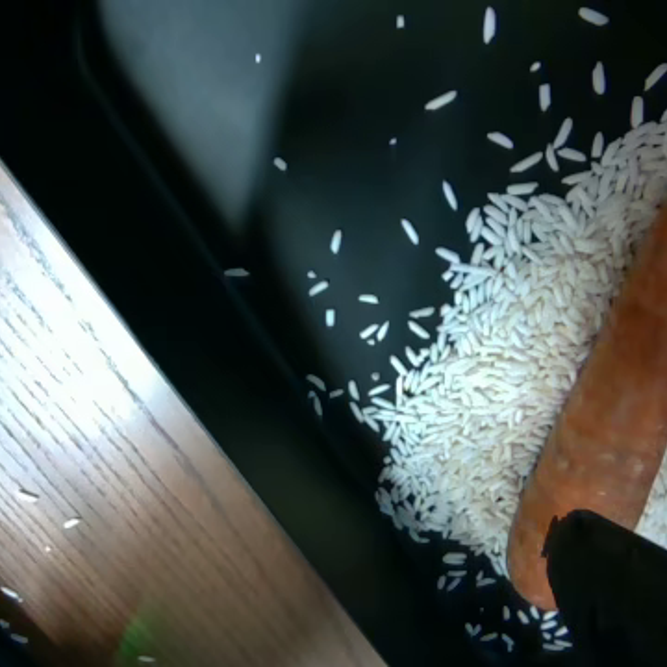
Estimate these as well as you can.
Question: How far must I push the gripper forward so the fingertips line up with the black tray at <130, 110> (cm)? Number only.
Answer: 8.3

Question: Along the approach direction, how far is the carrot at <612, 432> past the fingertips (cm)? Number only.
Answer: 4.7

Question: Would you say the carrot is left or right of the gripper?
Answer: right

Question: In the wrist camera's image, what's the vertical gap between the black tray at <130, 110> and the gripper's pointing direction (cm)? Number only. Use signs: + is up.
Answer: 5.7

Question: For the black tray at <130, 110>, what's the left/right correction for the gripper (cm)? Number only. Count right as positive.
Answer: -3.1

